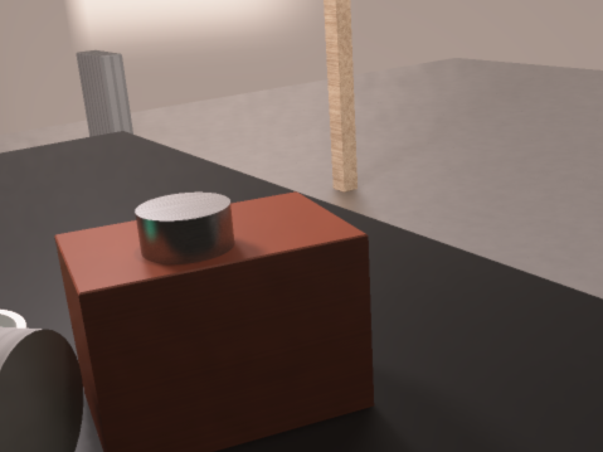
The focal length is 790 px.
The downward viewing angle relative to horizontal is 18 degrees.
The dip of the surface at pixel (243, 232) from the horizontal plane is 0 degrees.
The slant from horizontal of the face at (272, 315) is 90 degrees.
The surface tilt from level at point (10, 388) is 90 degrees.
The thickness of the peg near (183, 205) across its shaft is 3cm.
